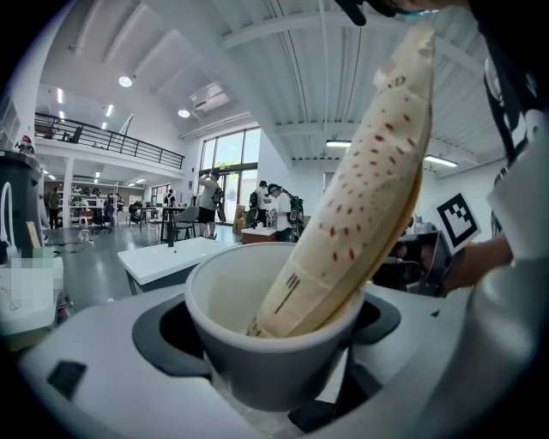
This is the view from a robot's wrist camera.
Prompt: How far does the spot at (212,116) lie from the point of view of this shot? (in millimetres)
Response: 4726 mm

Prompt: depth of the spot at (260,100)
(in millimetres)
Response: 1585 mm

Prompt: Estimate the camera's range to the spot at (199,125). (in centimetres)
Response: 498.9 cm

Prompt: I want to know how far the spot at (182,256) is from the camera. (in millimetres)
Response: 622 mm

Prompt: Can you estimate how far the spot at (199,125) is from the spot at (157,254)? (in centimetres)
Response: 716.9 cm

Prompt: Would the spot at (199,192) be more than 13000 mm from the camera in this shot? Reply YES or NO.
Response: NO

